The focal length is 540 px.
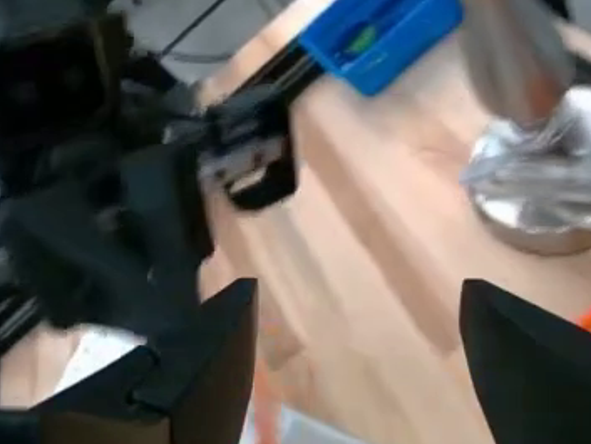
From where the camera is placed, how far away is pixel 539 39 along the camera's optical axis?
0.292m

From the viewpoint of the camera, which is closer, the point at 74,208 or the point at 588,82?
the point at 74,208

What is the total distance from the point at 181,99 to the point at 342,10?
0.267 m

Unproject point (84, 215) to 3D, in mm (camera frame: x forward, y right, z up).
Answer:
(187, -72, 2)

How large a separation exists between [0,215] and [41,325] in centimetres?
62.0

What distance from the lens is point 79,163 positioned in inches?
8.07

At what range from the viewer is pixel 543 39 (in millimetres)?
293

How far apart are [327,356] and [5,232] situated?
327 mm

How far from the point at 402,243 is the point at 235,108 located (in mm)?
273

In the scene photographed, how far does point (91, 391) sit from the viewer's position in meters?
0.063

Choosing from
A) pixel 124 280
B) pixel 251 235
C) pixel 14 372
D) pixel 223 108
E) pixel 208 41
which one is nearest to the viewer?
pixel 124 280

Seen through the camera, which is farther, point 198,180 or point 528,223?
point 528,223

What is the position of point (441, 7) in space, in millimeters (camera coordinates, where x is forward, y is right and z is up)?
(540, 148, 217)

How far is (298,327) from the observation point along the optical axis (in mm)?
496

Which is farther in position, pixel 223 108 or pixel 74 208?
pixel 223 108

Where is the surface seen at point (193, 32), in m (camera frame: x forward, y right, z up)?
(2.897, -0.547, 1.016)

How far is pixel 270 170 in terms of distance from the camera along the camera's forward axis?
0.884ft

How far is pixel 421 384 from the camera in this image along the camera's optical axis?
1.336ft

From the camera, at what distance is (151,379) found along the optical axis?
65 millimetres

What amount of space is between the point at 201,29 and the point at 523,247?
2.749m

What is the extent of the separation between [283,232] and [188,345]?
1.610 ft

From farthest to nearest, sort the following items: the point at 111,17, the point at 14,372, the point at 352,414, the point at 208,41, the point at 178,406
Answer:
the point at 208,41 > the point at 14,372 > the point at 352,414 > the point at 111,17 > the point at 178,406

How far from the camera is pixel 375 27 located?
627 mm
